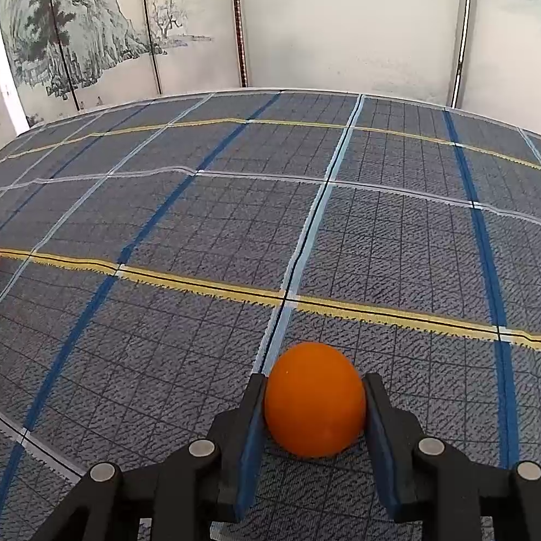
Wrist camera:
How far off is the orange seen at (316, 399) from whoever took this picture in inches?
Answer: 3.8
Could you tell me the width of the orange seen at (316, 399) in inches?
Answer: 1.2
